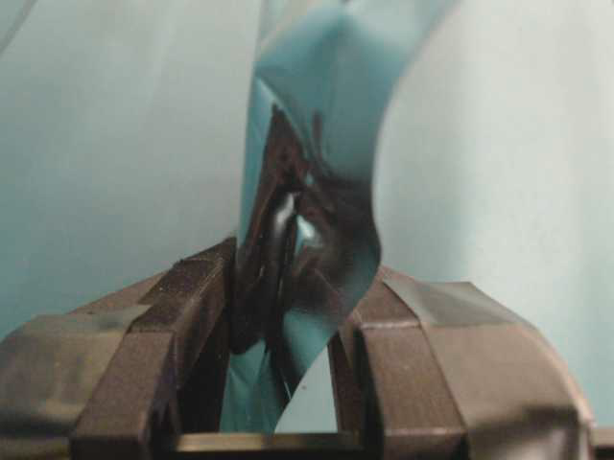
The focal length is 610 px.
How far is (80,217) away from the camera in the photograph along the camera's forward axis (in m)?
0.165

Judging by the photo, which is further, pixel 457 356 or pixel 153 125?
pixel 153 125

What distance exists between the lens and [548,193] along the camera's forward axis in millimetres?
196

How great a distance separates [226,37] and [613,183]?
13.5cm

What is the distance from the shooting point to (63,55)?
186mm

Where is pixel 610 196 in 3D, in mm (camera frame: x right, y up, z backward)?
(102, 10, -196)

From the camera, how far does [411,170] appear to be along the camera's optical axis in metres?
0.192

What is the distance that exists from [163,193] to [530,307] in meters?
0.111

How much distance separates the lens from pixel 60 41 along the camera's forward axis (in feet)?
0.617

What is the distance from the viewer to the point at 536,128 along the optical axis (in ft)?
0.680

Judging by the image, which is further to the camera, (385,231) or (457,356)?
(385,231)

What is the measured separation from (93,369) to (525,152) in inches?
6.65

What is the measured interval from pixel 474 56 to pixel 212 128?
3.87 inches

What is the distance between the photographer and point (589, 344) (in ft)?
0.569

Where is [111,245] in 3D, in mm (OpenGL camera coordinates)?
(-49, -5, -163)

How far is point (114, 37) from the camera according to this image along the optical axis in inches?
7.59

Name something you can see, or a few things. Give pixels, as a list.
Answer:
- bag [317,145]
